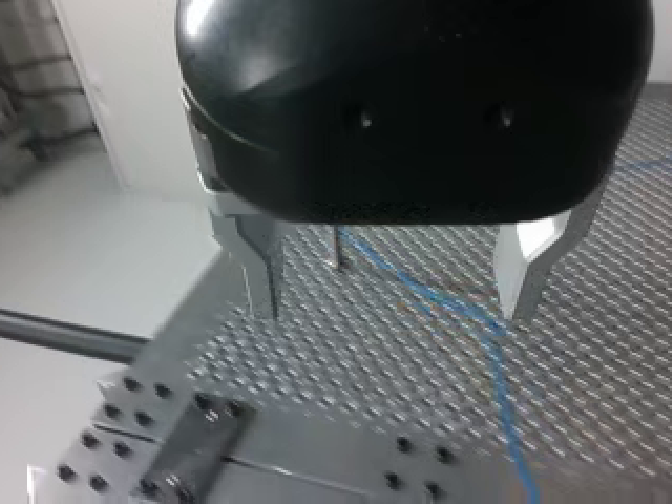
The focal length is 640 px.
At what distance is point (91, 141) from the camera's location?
7.555 ft

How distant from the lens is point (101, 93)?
1879mm

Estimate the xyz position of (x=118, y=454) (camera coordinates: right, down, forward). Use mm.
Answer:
(-168, 157, 493)

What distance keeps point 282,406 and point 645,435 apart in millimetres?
276

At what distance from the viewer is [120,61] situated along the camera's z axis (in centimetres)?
178.2

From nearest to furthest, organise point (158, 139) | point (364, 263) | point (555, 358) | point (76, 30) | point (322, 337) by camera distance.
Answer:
point (555, 358)
point (322, 337)
point (364, 263)
point (76, 30)
point (158, 139)

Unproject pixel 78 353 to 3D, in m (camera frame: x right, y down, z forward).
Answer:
(-0.261, 0.103, 0.650)

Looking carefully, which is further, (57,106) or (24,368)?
(57,106)

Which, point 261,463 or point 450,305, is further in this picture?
point 450,305

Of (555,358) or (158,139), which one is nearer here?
(555,358)

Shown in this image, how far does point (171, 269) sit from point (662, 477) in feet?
4.915

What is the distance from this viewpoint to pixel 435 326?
1.866 feet

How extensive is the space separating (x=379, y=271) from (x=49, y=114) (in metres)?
1.963

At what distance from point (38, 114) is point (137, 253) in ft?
2.460

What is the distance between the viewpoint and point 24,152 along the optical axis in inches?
88.07

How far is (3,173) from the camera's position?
2141 millimetres

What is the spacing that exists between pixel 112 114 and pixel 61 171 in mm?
465

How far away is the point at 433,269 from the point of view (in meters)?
0.631

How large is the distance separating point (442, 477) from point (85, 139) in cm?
215.8

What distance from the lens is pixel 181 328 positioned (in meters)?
0.598

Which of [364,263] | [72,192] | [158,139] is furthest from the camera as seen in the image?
[72,192]

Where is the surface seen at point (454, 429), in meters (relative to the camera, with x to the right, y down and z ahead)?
(0.091, 0.136, 0.483)

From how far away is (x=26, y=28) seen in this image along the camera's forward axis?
6.729 feet
